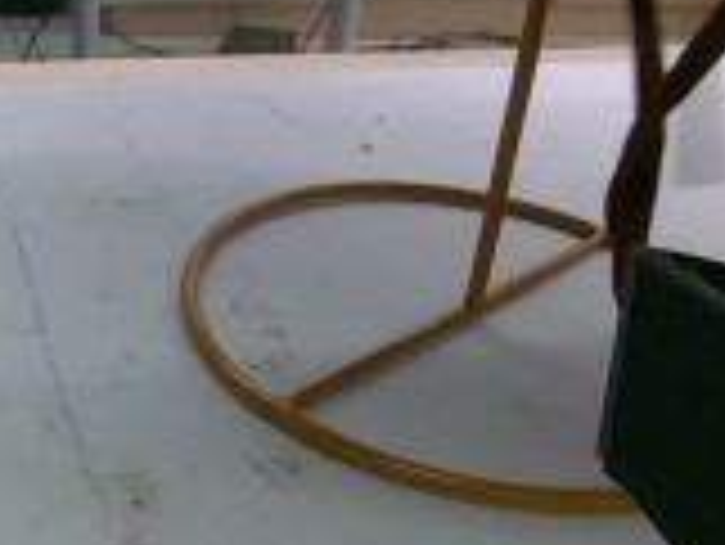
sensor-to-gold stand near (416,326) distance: 28.7 centimeters
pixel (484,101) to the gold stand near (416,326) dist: 20.8 centimeters
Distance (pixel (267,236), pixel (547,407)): 10.7 centimeters
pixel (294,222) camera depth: 33.3 centimeters
